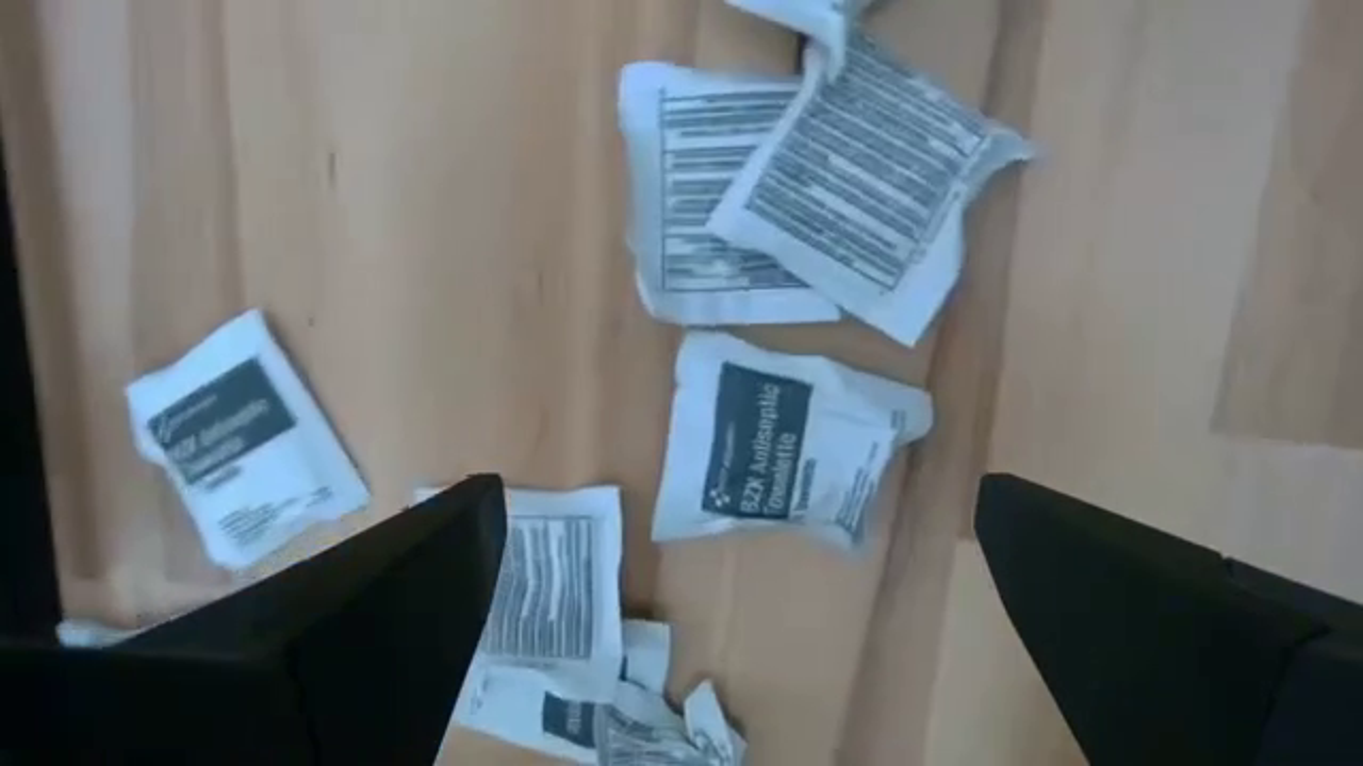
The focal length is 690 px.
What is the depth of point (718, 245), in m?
0.15
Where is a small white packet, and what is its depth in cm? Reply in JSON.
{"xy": [848, 194], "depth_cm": 13.4}
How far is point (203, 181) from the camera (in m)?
0.17
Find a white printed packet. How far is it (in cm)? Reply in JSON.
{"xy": [235, 433], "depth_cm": 17.5}
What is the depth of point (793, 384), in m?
0.15
